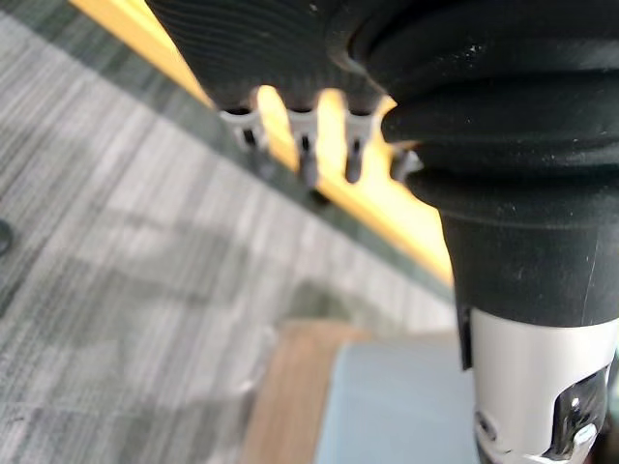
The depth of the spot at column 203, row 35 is 6.8 centimetres.
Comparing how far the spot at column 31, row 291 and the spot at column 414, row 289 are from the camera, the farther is the spot at column 414, row 289.
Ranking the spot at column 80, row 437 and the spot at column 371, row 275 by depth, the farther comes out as the spot at column 371, row 275.
